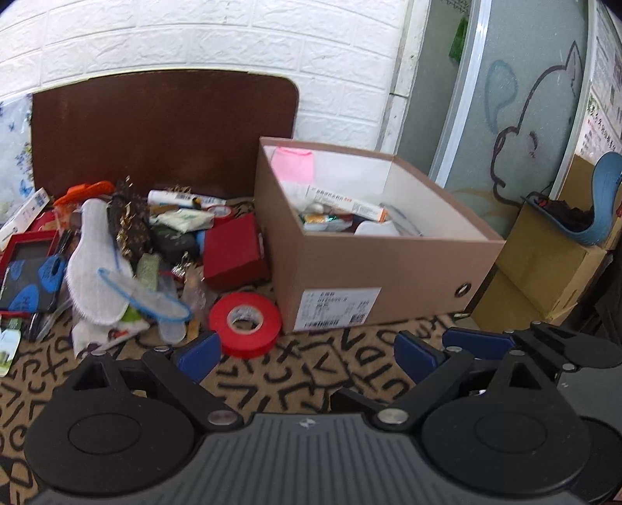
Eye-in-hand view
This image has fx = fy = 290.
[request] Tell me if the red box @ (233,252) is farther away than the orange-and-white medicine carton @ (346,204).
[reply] no
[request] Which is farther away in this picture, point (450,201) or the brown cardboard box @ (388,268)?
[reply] I think point (450,201).
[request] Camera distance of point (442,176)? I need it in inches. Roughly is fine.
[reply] Estimated at 25 in.
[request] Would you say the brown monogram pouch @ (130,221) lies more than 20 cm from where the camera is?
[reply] yes
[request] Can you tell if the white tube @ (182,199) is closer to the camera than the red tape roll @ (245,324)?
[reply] no
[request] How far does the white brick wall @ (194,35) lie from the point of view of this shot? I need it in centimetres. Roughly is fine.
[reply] 34 cm, roughly.
